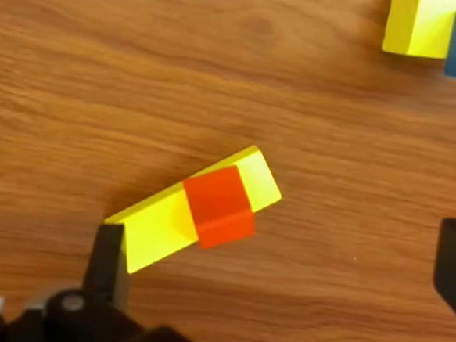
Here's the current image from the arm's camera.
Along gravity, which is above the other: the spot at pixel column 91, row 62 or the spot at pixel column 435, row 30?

Of the spot at pixel column 91, row 62 and the spot at pixel column 435, row 30, the spot at pixel column 435, row 30 is higher.

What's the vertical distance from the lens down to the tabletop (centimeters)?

The camera is 29.5 cm above the tabletop.

